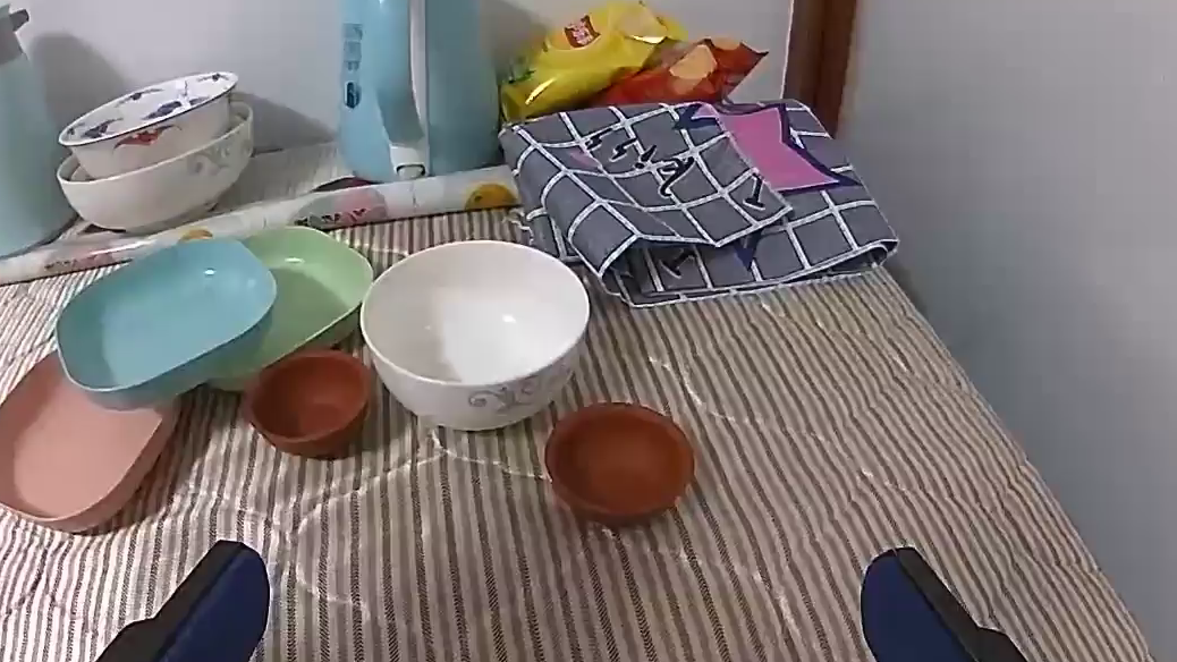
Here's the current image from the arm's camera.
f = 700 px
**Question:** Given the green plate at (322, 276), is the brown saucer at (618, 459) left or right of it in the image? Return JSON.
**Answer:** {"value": "right"}

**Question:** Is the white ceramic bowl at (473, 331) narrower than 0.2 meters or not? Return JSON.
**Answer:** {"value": true}

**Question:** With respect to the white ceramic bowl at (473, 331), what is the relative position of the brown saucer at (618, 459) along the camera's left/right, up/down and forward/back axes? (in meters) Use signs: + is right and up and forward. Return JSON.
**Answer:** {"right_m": 0.082, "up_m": -0.067, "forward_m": -0.059}

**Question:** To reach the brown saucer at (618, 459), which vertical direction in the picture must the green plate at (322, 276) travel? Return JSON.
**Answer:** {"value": "down"}

